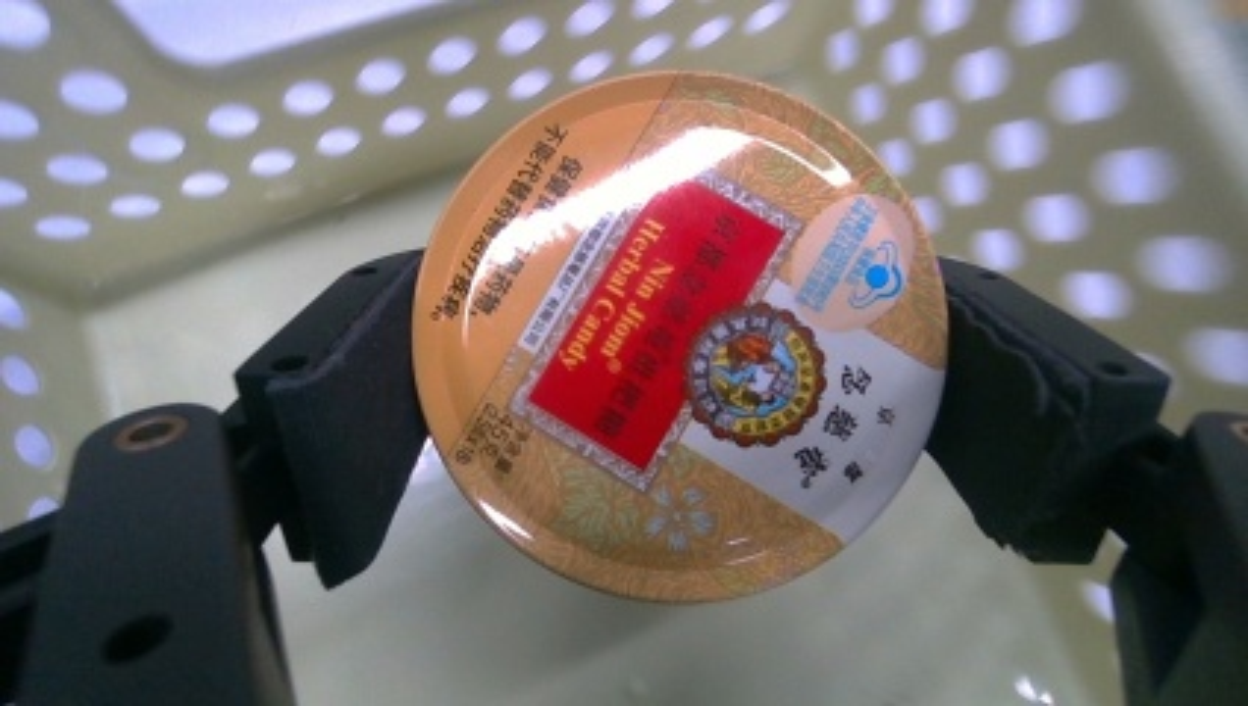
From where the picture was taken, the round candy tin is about 7.5cm away.
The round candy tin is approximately 6.4cm in width.
